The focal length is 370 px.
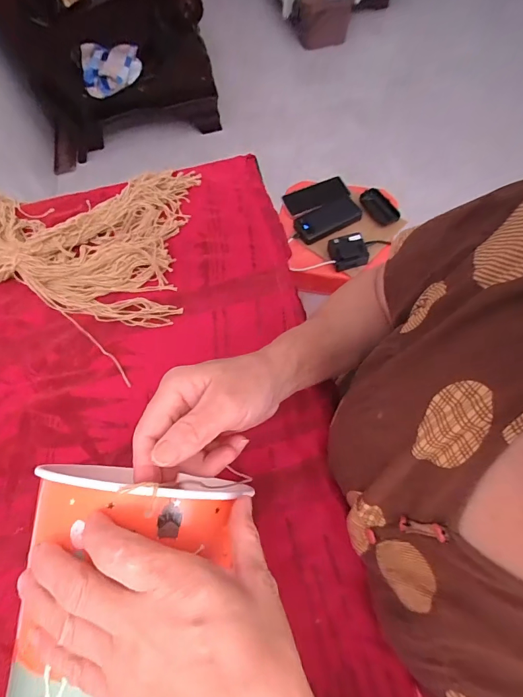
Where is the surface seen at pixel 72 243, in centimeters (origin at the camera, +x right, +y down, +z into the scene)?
(-25.2, -14.1, 49.7)

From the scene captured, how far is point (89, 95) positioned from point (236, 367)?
184.5 cm

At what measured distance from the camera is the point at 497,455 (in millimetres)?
205

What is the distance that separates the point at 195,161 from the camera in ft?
6.268

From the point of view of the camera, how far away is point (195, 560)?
0.191 meters

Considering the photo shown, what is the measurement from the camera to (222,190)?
1.711ft

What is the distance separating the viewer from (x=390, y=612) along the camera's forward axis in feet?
0.893

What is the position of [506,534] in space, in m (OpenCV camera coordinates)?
(0.133, 0.101, 0.201)

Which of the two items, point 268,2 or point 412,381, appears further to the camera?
point 268,2

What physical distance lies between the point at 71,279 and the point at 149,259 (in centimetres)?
10.3

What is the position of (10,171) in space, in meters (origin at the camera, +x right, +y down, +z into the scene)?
(-1.082, -0.761, 1.598)

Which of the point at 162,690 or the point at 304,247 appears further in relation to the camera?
the point at 304,247

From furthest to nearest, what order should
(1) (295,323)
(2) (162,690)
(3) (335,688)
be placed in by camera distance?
(1) (295,323), (3) (335,688), (2) (162,690)

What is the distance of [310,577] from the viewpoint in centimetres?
32.8

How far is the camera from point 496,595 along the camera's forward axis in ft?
0.668

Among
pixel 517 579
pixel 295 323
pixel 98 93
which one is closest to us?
pixel 517 579

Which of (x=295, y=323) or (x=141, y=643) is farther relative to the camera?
(x=295, y=323)

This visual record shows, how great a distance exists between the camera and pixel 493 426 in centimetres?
20.7

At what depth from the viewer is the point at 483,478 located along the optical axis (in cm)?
21.0

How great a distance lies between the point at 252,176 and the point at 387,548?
1.551 ft

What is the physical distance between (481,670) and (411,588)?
0.168 ft

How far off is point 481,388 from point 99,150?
2.083m

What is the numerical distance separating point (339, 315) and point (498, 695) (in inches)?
11.06
